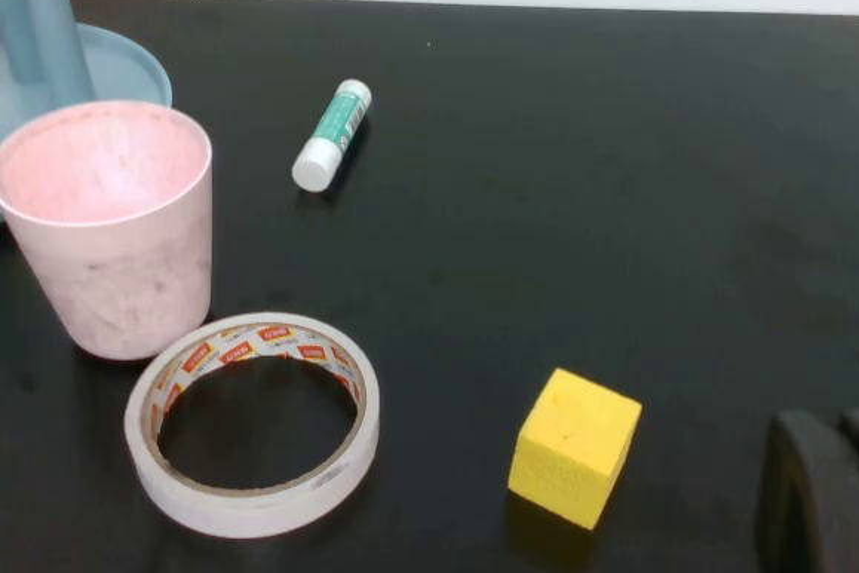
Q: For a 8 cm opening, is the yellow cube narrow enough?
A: yep
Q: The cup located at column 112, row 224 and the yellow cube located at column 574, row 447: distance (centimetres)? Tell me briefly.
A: Roughly 17.6 cm.
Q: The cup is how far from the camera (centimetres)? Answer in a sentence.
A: The cup sits about 31.1 cm away.
